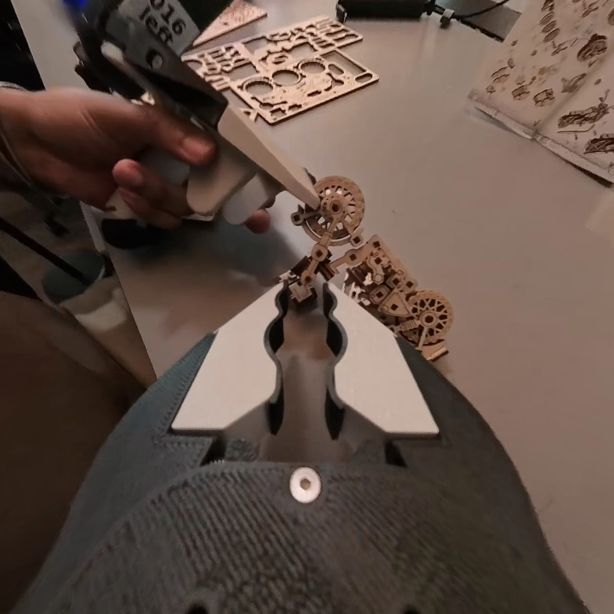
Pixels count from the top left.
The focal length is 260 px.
the point at (570,467) distance from lens (millimeters) ... 149
depth at the point at (388,82) (millimeters) ... 327
depth excess of the point at (157,246) over the point at (40,425) (millimeters) ... 71
depth reading for the point at (321,315) (millimeters) ... 188
